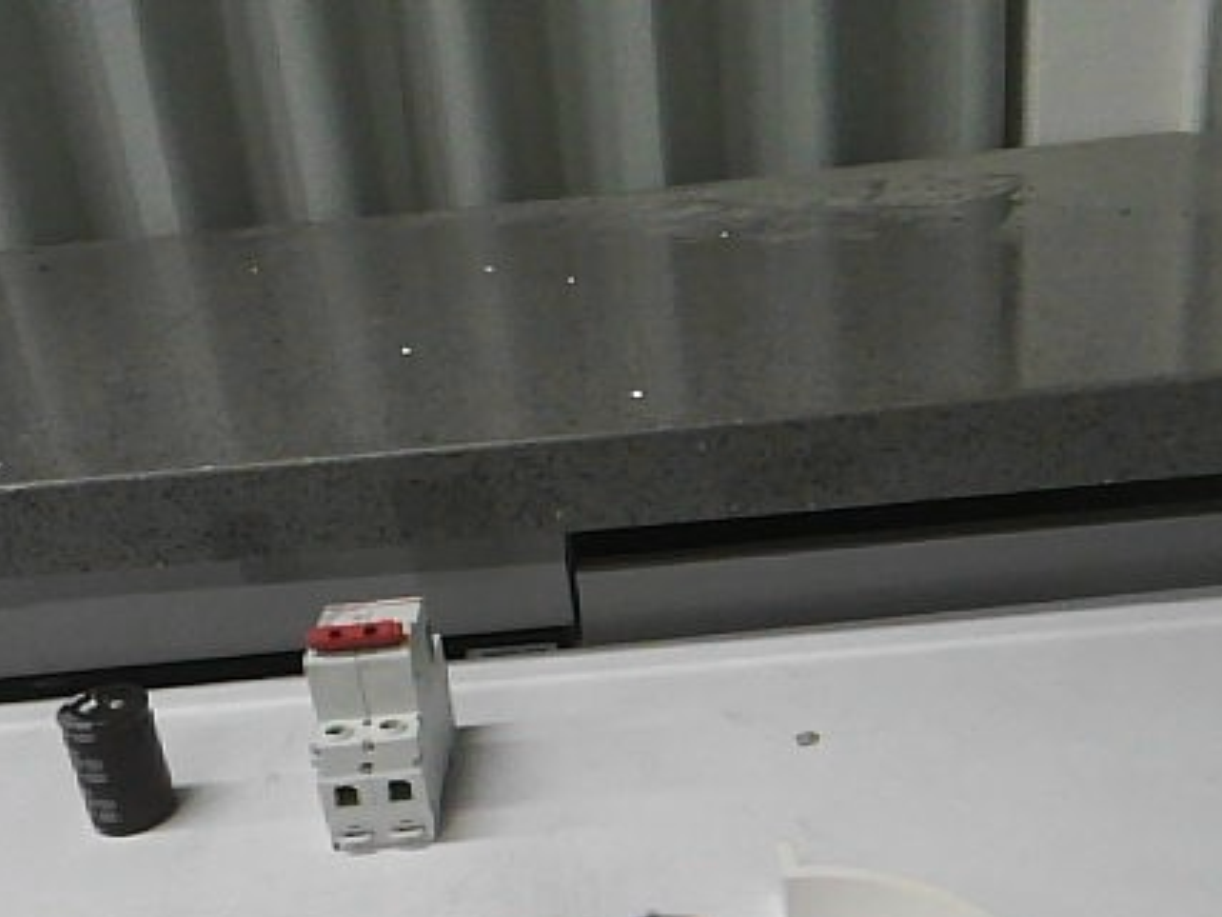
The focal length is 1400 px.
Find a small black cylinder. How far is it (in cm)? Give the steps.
Position in the image: (109, 735)
Opposite edges: (96, 688), (141, 830)
Size in pixels = sqrt((141 - 96)^2 + (830 - 688)^2) = 149 px
Physical size ≈ 5.2 cm
Depth = focal length * physical size / size in pixels = 1400 * 5.2 / 149 = 48.9 cm
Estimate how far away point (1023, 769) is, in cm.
47.4
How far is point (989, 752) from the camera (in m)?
0.485
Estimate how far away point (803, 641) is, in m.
0.573
